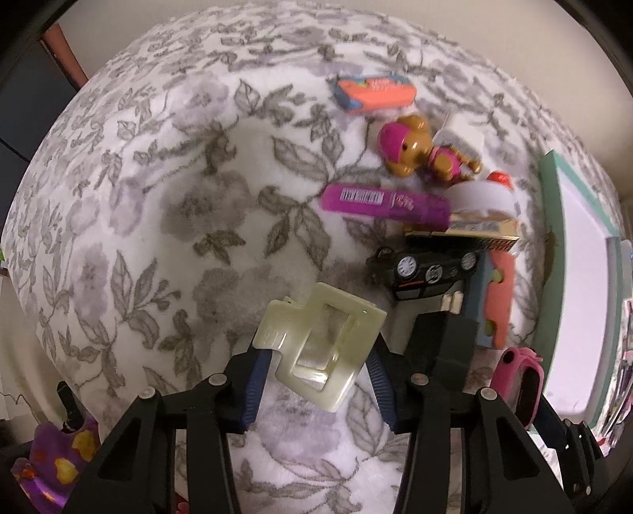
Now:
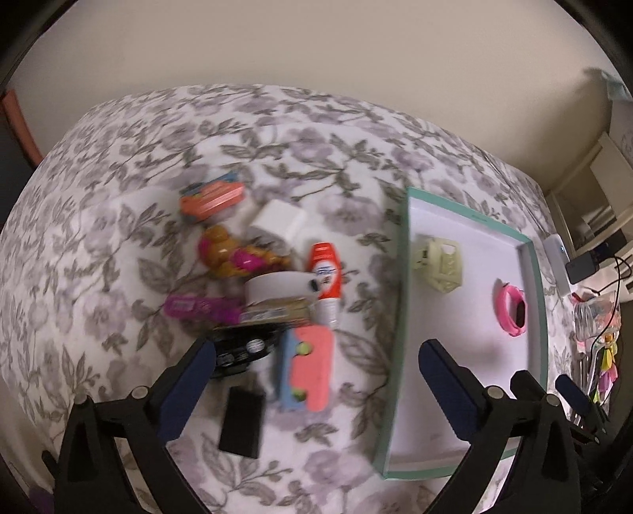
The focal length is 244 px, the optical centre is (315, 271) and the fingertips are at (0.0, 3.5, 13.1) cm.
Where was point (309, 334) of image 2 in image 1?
[503, 261]
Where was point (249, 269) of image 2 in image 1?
[456, 172]
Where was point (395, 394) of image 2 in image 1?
[553, 338]
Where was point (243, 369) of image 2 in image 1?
[442, 291]
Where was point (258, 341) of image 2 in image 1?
[471, 255]
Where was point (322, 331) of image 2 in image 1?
[510, 261]
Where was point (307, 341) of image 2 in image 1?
[500, 267]
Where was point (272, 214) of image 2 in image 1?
[461, 126]
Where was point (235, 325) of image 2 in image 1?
[444, 232]
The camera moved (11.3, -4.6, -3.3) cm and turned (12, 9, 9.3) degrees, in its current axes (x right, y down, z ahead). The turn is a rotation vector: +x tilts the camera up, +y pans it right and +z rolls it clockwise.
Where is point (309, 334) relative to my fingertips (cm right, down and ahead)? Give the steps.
Match in image 1: (503, 261)
Lens distortion: too large to triangulate
Depth by eye: about 18.6 cm
Right of the camera = (x - centre x) * depth / focal length = (309 - 315) * 18.6 / 244 = -0.5 cm
Down from the camera = (y - centre y) * depth / focal length = (334 - 271) * 18.6 / 244 = 4.8 cm
Offset = (right, down, depth) - fingertips = (-0.5, 4.8, 18.6) - (0.0, 3.5, 13.1) = (-0.5, 1.3, 5.5) cm
Between the fingers? no
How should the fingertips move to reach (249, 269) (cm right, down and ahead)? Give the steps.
Match in image 1: (456, 172)
Lens distortion: too large to triangulate
Depth by eye: about 19.0 cm
Right of the camera: about -5.3 cm
Down from the camera: about -0.2 cm
Offset = (right, down, depth) - fingertips = (-5.3, -0.2, 19.0) - (0.0, 3.5, 13.1) = (-5.3, -3.7, 5.9) cm
Between the fingers? no
